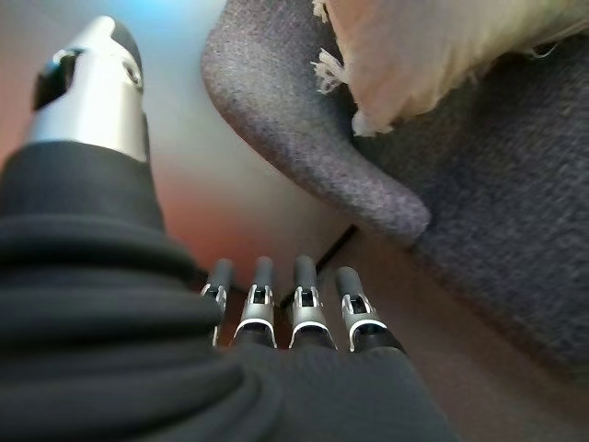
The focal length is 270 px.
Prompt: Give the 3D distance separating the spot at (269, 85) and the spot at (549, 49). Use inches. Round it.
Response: 14

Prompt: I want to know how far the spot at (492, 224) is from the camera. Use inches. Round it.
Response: 11

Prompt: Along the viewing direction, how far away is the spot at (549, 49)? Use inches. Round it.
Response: 12

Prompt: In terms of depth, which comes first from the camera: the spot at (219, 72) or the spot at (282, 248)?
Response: spot at (219, 72)

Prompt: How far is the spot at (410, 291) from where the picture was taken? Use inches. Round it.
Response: 26

